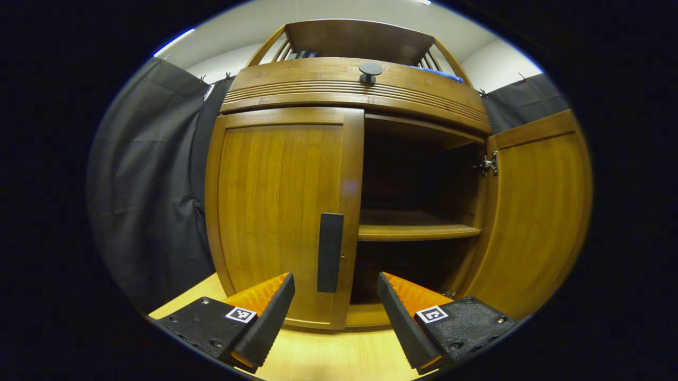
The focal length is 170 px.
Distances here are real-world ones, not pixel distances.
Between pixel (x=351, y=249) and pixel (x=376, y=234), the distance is 5 centimetres.
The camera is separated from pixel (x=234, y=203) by 23 centimetres.
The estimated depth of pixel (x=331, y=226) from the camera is 20 centimetres.
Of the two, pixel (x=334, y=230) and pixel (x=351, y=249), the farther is pixel (x=351, y=249).
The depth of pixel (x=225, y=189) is 23 centimetres.
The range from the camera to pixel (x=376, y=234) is 26 centimetres.
